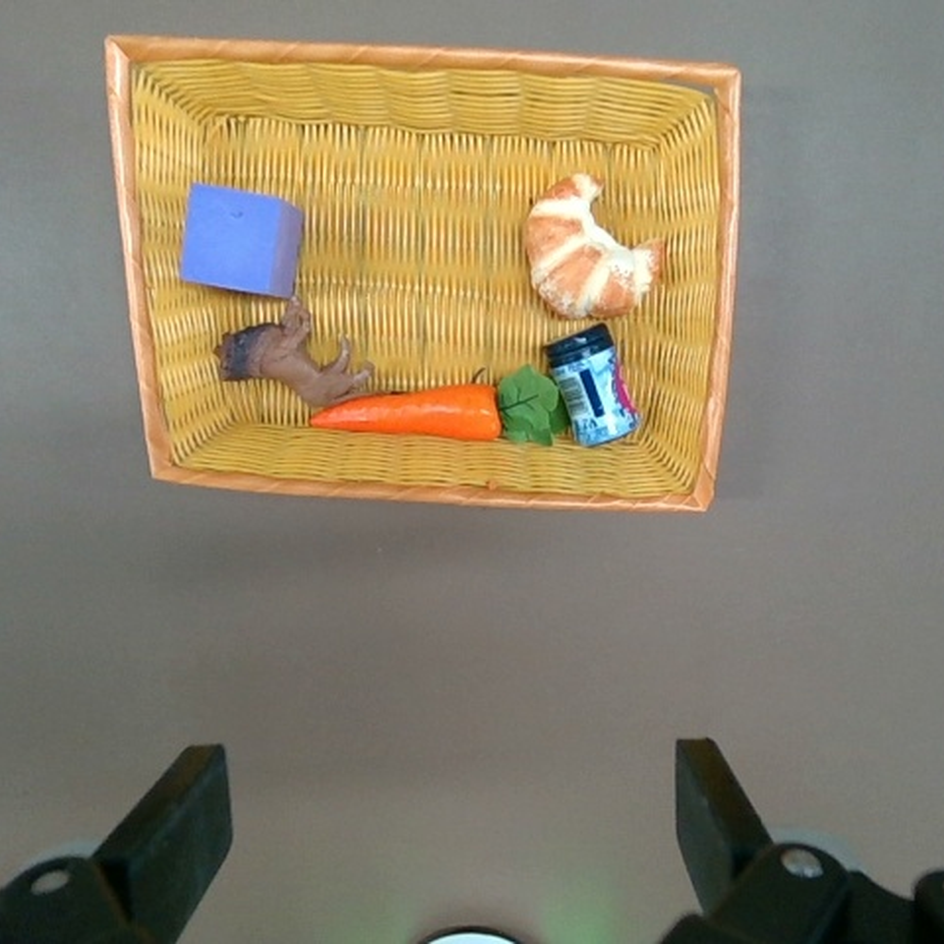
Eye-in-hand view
<question>If I'm looking through this camera, how far away is the yellow basket at <415, 156>?</question>
<answer>I'd say 533 millimetres.</answer>
<question>Does the width of the yellow basket at <415, 156> exceed 200 millimetres?</question>
<answer>yes</answer>
